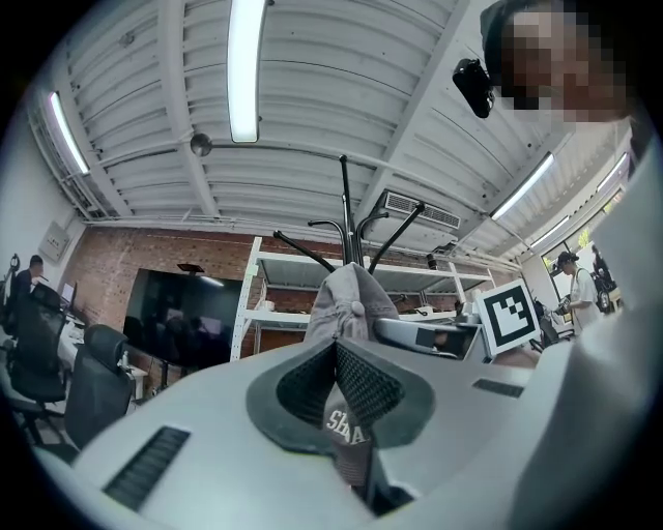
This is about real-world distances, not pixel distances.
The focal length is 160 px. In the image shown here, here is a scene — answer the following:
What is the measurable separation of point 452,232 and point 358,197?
1905 millimetres

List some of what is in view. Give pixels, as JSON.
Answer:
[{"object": "cap", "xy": [347, 301]}]

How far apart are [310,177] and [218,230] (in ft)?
4.240

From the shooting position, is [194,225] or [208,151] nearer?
[208,151]

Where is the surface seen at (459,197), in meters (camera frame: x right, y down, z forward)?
(1.512, -0.775, 1.485)

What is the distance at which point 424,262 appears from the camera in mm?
2386

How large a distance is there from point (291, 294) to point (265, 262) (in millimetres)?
572

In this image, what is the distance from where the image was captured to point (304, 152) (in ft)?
4.430

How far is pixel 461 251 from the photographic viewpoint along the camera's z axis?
7.492 ft

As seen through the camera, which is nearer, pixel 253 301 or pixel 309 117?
pixel 309 117

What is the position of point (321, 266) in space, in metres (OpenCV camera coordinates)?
(-0.084, 0.035, 1.204)

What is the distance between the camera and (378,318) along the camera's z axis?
20.3 centimetres

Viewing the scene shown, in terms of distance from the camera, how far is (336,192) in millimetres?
1775

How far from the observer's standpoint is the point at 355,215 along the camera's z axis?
2.025 metres

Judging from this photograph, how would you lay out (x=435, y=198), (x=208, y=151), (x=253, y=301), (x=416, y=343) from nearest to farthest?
(x=416, y=343)
(x=208, y=151)
(x=253, y=301)
(x=435, y=198)

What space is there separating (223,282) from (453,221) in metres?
2.736

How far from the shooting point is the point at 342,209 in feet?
6.603

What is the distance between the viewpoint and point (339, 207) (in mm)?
1983
